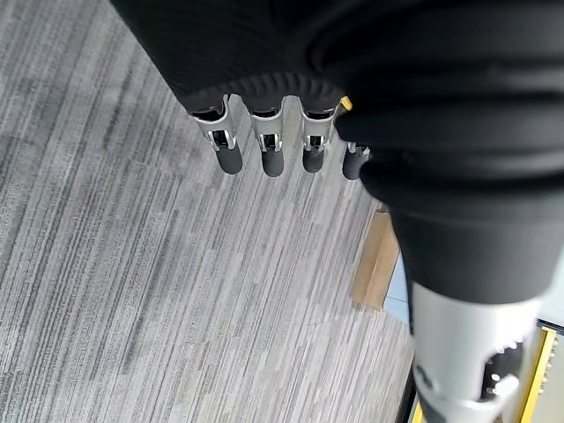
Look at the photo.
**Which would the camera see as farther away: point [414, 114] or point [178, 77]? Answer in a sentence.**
In terms of distance to the camera, between point [414, 114] and point [178, 77] the larger belongs to point [178, 77].

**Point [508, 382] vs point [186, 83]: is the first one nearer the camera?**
yes

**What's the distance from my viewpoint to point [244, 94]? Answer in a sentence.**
Measured from the camera, point [244, 94] is 9.3 cm away.

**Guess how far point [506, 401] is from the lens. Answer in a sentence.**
In this image, the depth of point [506, 401] is roughly 6.8 cm.

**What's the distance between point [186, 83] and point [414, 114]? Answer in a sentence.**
Point [186, 83] and point [414, 114] are 7.1 cm apart.

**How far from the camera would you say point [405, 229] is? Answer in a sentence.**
Point [405, 229] lies at roughly 6.4 cm from the camera.

